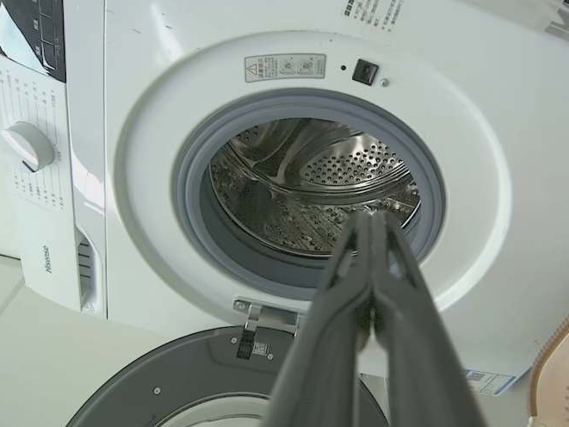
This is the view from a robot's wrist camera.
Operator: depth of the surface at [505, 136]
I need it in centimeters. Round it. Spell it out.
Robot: forty-two centimetres
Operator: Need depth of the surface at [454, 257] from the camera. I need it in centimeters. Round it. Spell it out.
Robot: fifty-seven centimetres
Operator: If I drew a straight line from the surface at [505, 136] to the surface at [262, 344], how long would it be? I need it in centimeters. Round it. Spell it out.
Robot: forty-five centimetres
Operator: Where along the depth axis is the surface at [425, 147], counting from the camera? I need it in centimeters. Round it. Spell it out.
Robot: forty-seven centimetres
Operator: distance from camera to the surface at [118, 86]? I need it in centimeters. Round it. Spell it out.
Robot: forty-six centimetres
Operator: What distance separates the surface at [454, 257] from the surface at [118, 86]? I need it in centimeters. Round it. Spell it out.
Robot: forty-five centimetres
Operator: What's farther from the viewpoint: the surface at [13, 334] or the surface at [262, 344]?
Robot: the surface at [13, 334]
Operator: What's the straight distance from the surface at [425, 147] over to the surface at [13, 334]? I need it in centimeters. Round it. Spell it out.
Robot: one hundred forty-one centimetres
